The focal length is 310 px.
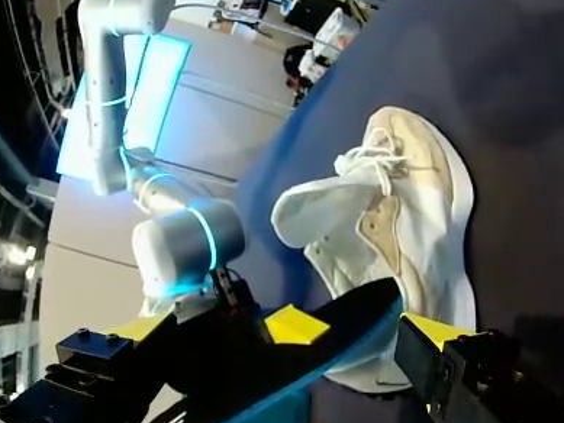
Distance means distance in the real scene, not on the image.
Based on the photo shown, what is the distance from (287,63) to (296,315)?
9.312 feet

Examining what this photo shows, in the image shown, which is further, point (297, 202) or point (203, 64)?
point (203, 64)

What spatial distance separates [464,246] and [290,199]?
164 millimetres

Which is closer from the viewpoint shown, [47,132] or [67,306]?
[67,306]

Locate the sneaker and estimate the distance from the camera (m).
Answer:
(400, 218), 0.213 m

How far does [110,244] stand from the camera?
1992mm

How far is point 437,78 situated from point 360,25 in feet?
7.629

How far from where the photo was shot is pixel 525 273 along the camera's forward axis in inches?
6.91

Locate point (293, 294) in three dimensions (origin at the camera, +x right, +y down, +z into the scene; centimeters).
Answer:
(2.0, 14.8, 53.2)

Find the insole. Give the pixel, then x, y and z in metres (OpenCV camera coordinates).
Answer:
[241,397], at (-0.021, 0.096, 0.136)

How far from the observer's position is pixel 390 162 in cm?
25.2

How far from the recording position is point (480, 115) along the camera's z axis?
0.801ft

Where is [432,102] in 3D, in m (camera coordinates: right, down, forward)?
(0.177, -0.128, 0.313)

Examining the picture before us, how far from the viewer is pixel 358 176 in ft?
0.775

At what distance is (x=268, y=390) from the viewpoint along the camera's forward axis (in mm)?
136

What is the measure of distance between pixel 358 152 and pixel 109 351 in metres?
0.267

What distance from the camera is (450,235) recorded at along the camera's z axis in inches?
8.74

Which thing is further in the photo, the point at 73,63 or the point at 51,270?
the point at 73,63

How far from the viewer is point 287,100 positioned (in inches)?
112.74
